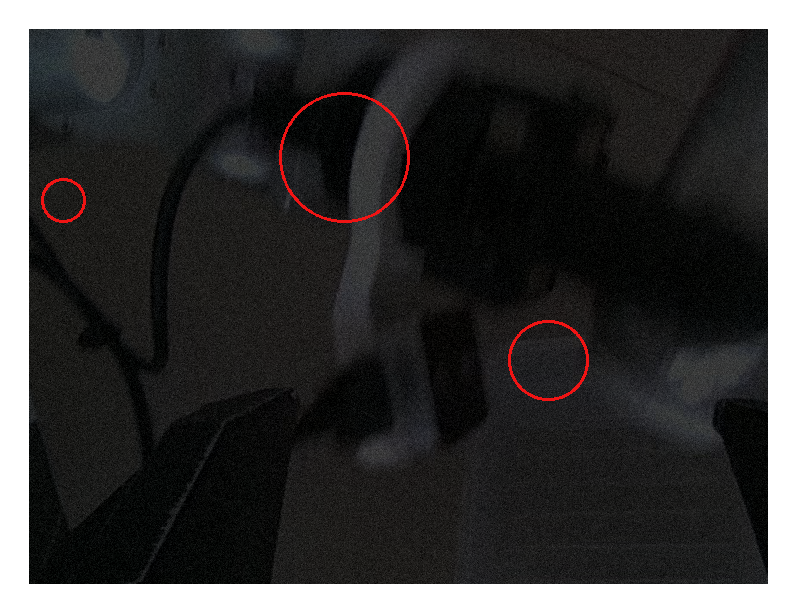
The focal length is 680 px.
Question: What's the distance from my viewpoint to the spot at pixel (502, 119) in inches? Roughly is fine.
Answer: 7 inches

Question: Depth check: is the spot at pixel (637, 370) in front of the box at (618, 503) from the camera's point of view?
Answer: Yes

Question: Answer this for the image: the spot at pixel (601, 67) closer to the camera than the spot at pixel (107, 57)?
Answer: No

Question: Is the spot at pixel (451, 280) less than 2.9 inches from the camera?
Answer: No

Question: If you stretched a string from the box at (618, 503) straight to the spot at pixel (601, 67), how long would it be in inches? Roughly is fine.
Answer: 12 inches

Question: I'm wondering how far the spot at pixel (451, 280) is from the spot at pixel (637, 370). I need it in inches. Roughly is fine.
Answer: 2 inches

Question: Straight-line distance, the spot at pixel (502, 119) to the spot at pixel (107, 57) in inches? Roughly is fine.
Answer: 5 inches

